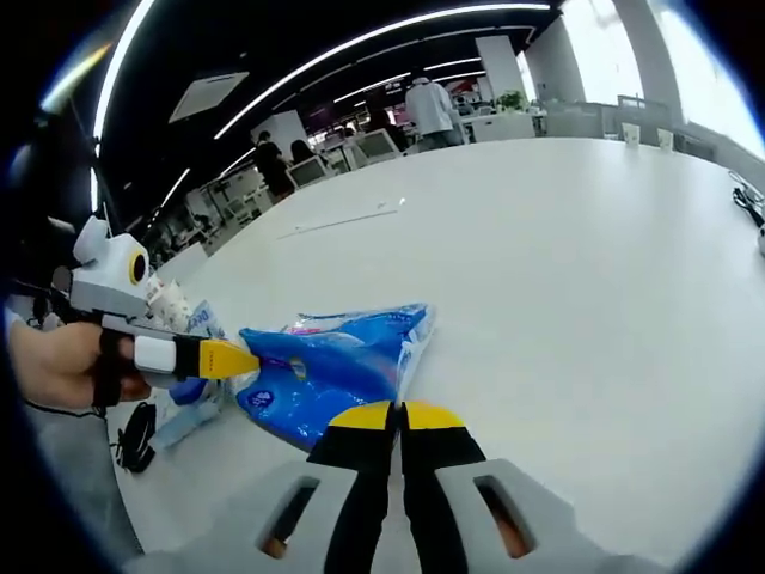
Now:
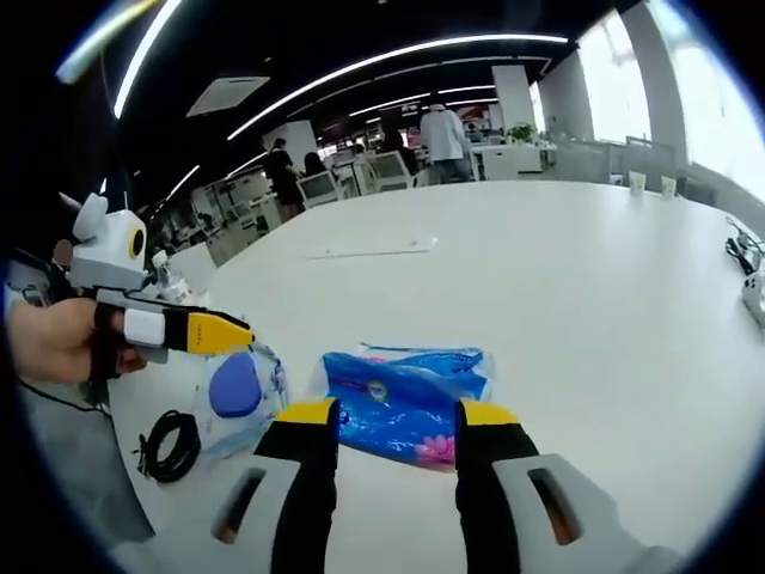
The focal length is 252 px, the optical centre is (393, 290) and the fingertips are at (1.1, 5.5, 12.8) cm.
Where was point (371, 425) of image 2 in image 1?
[291, 407]
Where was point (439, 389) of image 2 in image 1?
[352, 360]
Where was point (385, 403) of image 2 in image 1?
[307, 382]
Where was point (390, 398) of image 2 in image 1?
[309, 376]
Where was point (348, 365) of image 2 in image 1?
[265, 340]
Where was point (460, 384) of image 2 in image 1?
[380, 351]
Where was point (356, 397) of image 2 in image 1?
[283, 377]
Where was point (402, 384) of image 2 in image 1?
[319, 358]
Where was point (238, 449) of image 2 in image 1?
[185, 434]
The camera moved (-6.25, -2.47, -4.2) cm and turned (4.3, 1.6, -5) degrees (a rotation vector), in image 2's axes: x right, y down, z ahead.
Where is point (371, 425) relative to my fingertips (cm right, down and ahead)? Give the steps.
Same point in image 1: (291, 407)
Lens distortion: too large to triangulate
Depth ≈ 17.8 cm
Right of the camera ≈ -1.8 cm
Down from the camera ≈ 10.6 cm
Offset = (right, down, depth) − fingertips = (-1.8, 10.6, 17.8) − (1.1, 5.5, 12.8) = (-2.9, 5.1, 5.0) cm
Would closing now pinch that exact spot? no
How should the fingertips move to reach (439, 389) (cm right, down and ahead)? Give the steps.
Same point in image 1: (352, 360)
Lens distortion: small
Without the rotation = (352, 360) rotated by (-4.3, -1.6, 5) degrees = (337, 377)
Disparity in x = 337 − 439 = -102 px
Pixels from centre = 337 − 393 = -56 px
Depth = (focal length × move right − pixels from centre × move ahead) / disparity = (252 × (-6.25) − (-56) × (-4.2)) / (-102) = (-1575 − 235.2) / (-102) = -1810.2 / (-102) = 17.7 cm
Right of the camera ≈ 3.4 cm
Down from the camera ≈ 7.5 cm
Offset = (right, down, depth) − fingertips = (3.4, 7.5, 17.7) − (1.1, 5.5, 12.8) = (2.3, 2.0, 4.9) cm
Would closing now pinch that exact spot? no
